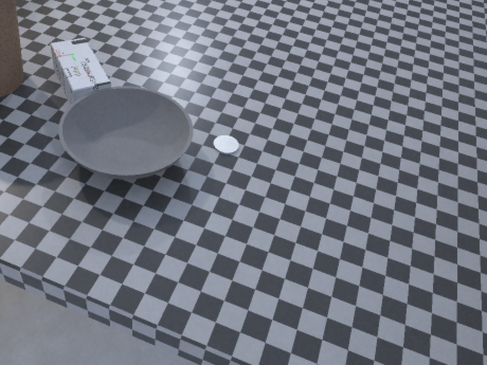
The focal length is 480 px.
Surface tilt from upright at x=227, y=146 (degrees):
89°
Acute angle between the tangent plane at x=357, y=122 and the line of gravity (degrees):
90°
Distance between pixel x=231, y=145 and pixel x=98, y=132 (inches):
5 in
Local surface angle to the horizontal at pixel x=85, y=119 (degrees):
48°
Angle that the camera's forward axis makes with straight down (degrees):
43°
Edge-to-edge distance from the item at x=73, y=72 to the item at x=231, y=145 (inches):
4 in
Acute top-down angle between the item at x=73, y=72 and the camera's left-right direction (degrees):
60°
